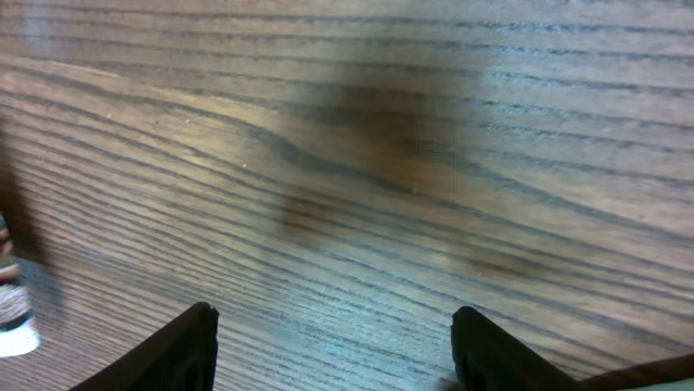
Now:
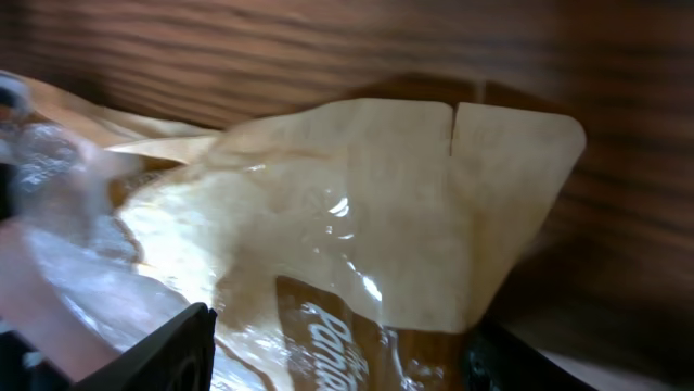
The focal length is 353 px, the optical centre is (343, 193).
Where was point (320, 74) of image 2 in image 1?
[247, 201]
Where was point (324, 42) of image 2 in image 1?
[253, 182]
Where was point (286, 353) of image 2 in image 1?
out of view
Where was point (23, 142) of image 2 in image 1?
out of view
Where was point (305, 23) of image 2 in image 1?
[240, 167]
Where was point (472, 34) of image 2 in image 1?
[351, 197]
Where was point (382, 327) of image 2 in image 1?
out of view
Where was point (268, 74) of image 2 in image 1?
[203, 193]
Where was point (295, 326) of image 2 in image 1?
out of view
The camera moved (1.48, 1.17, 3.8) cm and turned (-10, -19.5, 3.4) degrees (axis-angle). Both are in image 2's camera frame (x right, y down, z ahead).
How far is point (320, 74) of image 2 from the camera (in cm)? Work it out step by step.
Same point in image 1: (247, 201)
Lens distortion: small
Corrected for the turn = (247, 201) rotated by (10, 19.5, -3.4) degrees = (368, 141)
Parallax in y = 141 - 74 = 67 px
Pixels from centre = 141 - 193 = -52 px
Depth = (focal length * move down - pixels from centre * move ahead) / parallax = (353 * 1.17 - (-52) * 3.8) / 67 = (413.01 - (-197.6)) / 67 = 610.61 / 67 = 9.1 cm
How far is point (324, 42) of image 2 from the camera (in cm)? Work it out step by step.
Same point in image 1: (253, 182)
Lens distortion: small
Corrected for the turn = (253, 182) rotated by (10, 19.5, -3.4) degrees = (372, 122)
Parallax in y = 122 - 42 = 80 px
Pixels from centre = 122 - 193 = -71 px
Depth = (focal length * move down - pixels from centre * move ahead) / parallax = (353 * 1.17 - (-71) * 3.8) / 80 = (413.01 - (-269.8)) / 80 = 682.81 / 80 = 8.5 cm
